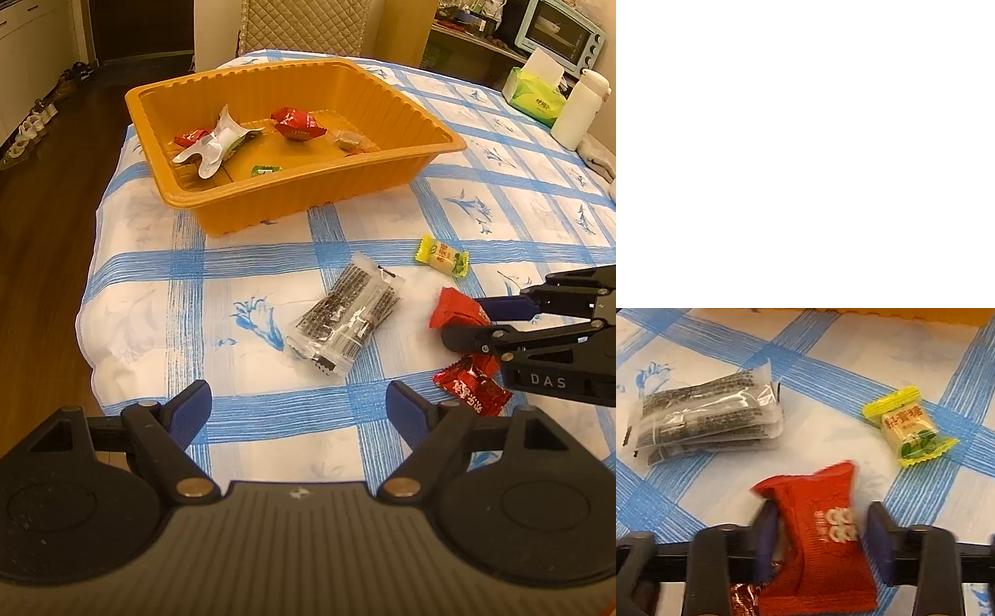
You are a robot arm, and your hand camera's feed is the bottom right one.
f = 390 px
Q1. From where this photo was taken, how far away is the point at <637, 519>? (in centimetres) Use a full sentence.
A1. The point at <637, 519> appears at a camera distance of 19.0cm.

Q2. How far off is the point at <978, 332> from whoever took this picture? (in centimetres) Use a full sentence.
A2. Seen from the camera, the point at <978, 332> lies at a depth of 22.9cm.

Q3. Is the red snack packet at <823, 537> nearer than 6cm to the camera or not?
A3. No.

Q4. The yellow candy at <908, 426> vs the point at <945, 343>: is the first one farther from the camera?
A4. No.

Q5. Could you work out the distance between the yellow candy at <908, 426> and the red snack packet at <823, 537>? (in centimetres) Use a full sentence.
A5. The real-world distance between the yellow candy at <908, 426> and the red snack packet at <823, 537> is approximately 7.9cm.

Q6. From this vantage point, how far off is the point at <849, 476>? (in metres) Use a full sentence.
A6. The point at <849, 476> is at a depth of 0.146m.

